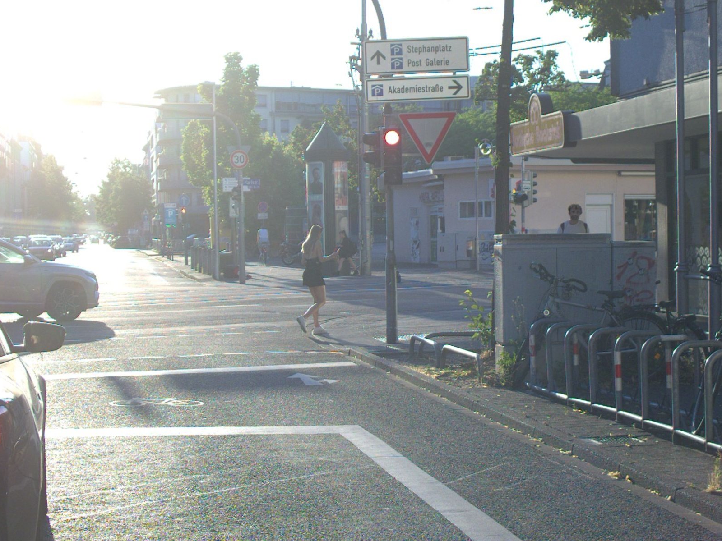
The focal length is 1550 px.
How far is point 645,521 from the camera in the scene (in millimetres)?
8672

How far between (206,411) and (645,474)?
5.06m

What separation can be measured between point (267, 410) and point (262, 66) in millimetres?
46286

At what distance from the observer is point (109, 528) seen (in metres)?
8.24

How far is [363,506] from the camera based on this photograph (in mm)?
9019

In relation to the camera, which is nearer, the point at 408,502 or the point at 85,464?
the point at 408,502

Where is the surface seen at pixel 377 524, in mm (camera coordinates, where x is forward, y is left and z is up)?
(8483, -92, -1384)

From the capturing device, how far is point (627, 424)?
40.1ft

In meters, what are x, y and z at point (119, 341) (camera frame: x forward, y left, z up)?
(23.39, 3.66, -1.07)

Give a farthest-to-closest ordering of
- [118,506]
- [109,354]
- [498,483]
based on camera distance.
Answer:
[109,354], [498,483], [118,506]

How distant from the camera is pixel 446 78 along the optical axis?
21999 millimetres

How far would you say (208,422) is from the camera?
43.0ft

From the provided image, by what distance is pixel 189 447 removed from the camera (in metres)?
11.5

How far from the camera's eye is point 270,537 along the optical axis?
26.7ft

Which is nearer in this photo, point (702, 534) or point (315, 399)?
point (702, 534)

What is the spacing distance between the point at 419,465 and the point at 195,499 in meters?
2.05

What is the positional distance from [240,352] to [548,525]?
41.5 feet

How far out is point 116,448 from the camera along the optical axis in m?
11.3

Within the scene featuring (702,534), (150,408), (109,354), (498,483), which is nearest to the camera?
(702,534)

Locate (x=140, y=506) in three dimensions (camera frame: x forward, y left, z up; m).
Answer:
(8.92, 1.27, -1.35)

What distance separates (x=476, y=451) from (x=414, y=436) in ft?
3.45

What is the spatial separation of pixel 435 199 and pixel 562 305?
5251 centimetres

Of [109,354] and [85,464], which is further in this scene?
[109,354]
